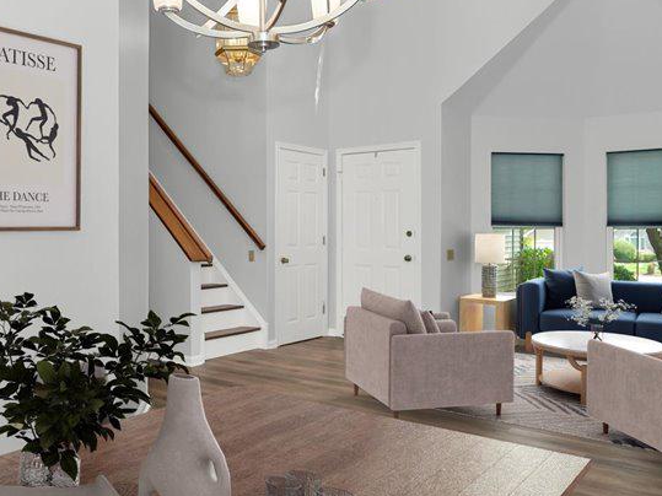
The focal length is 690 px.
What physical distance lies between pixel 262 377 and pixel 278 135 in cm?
243

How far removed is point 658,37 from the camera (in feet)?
21.5

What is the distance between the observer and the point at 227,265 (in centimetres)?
684

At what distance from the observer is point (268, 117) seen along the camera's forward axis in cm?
660

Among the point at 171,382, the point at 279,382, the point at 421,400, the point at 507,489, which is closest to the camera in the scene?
the point at 171,382

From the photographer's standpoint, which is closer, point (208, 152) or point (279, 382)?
point (279, 382)

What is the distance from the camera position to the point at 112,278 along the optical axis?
335 cm

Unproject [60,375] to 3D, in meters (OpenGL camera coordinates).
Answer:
(-0.45, -0.21, -1.15)

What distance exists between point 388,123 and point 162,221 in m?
2.53

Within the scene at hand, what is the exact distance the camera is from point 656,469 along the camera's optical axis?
369cm

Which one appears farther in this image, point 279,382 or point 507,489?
point 279,382

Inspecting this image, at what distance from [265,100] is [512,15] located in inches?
94.0

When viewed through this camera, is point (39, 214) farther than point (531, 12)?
No

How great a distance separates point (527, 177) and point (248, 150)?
300 cm

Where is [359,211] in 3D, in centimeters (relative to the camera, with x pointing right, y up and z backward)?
(28, 39, -729)

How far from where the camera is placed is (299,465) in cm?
160

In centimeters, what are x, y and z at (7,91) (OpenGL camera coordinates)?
(-137, 66, -282)

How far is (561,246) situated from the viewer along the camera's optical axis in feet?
25.1

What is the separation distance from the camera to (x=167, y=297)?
588 centimetres

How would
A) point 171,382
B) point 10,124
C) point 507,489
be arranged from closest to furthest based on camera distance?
point 171,382
point 507,489
point 10,124

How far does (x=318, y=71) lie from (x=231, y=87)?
1053 millimetres

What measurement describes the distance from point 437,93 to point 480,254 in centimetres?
163

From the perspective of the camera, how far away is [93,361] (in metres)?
1.24
